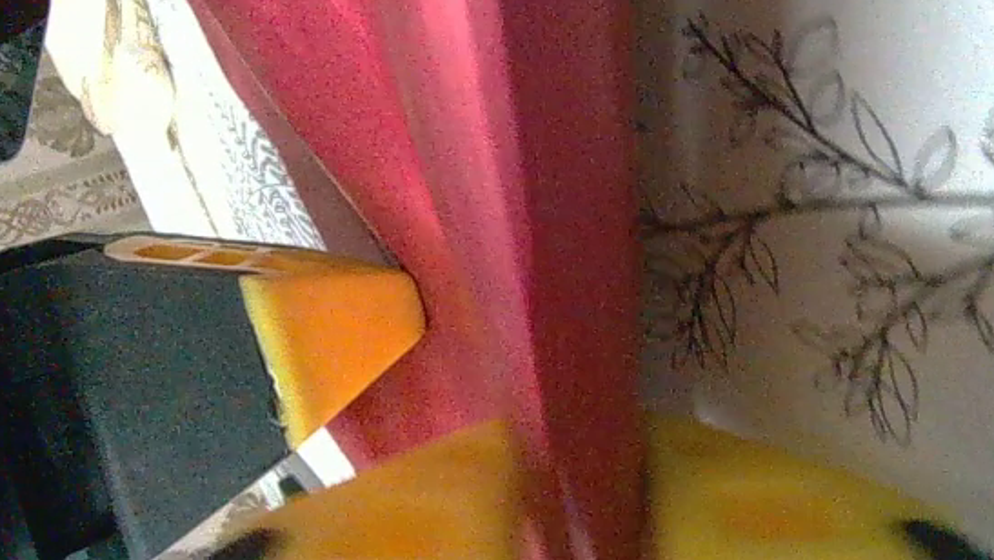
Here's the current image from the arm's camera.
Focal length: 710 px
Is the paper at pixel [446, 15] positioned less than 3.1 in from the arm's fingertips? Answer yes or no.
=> Yes
